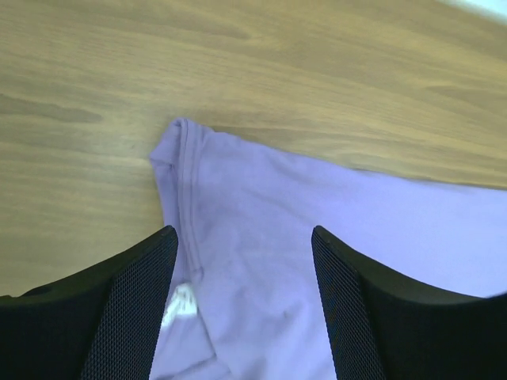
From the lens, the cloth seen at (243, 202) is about 0.224 m away.
